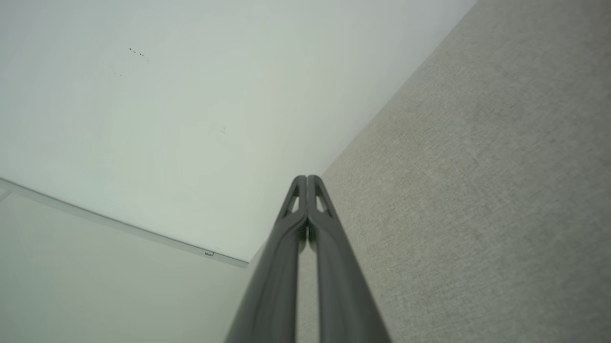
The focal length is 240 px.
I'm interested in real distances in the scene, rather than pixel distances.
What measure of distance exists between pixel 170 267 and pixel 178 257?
54 millimetres

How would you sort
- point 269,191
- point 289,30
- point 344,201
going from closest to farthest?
point 344,201 < point 289,30 < point 269,191

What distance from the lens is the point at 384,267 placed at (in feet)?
0.755

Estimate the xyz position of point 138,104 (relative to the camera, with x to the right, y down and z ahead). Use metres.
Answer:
(-0.462, -0.181, 0.640)

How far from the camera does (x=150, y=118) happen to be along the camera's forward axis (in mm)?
664

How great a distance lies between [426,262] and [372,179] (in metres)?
0.140

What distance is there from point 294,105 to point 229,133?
21.0cm

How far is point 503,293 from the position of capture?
142 millimetres

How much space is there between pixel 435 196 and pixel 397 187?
53 millimetres

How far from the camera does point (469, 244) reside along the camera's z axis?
17.2cm

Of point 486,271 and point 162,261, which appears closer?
point 486,271

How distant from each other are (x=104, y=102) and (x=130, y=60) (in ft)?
0.578

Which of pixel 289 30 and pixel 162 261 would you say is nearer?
pixel 289 30

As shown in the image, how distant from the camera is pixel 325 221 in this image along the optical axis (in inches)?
3.15

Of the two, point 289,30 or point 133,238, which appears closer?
point 289,30

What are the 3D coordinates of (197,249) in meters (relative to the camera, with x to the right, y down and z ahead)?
(-0.502, 0.384, 1.092)

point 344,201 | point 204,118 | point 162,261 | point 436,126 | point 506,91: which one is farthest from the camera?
point 162,261

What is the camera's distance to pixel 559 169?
0.143 metres

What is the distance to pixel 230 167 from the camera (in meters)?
0.749

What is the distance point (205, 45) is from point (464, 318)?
64.2 cm

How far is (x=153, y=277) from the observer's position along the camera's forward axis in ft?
2.957

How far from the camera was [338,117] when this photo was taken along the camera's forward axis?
61.9cm

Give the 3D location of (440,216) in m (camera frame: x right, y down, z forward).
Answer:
(0.119, 0.042, 0.202)
